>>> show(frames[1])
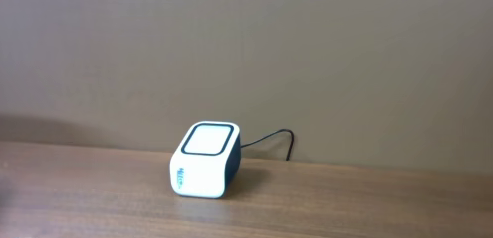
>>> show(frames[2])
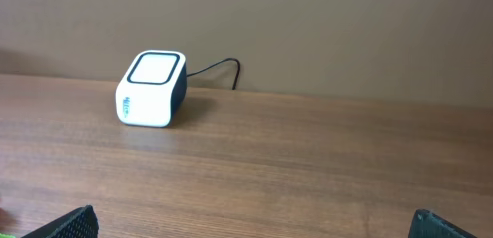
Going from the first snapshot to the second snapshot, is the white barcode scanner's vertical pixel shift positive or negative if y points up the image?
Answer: Positive
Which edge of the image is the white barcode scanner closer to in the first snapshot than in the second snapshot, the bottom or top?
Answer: Bottom
